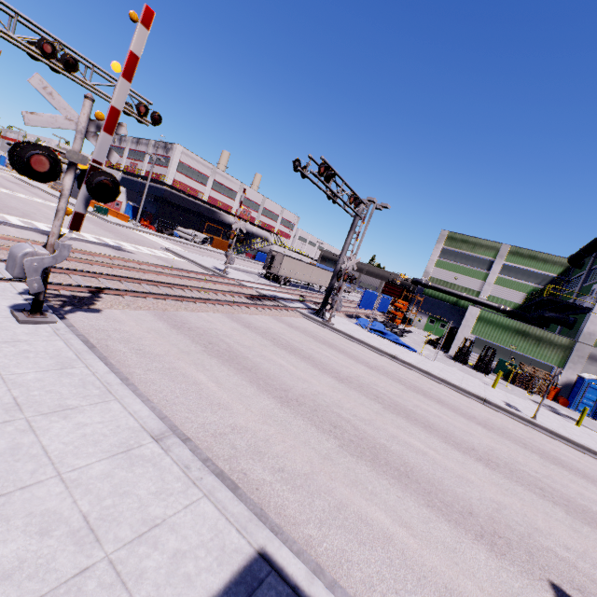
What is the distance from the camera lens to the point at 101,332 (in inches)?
322

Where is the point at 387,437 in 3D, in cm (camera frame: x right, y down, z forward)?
(242, 380, 812)

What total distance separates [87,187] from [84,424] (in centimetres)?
521

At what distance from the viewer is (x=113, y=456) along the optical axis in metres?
4.15

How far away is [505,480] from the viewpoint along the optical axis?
8.12 meters

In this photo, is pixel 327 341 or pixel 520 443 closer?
pixel 520 443

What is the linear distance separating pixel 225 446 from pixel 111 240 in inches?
968

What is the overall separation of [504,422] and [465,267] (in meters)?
34.0

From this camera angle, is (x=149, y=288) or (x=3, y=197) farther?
(x=3, y=197)

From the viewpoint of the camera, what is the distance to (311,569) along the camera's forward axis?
3801 mm

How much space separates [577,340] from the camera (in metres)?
23.9

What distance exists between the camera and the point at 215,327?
12055 mm

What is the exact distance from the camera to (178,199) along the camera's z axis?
180ft

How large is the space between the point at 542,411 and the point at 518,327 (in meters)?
10.8

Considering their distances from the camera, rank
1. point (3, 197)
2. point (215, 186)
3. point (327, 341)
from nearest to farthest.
point (327, 341), point (3, 197), point (215, 186)

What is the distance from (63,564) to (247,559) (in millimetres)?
1815

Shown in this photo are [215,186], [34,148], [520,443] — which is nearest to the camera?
[34,148]

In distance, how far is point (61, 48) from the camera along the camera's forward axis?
1359cm

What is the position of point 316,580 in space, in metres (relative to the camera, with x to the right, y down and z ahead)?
(0.21, 3.28, 3.47)

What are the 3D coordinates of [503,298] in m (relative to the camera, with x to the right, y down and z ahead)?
(27.48, -0.06, 40.06)

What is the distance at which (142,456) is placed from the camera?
4320mm

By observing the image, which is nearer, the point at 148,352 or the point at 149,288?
the point at 148,352

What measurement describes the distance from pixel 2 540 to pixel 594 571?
9.56 meters
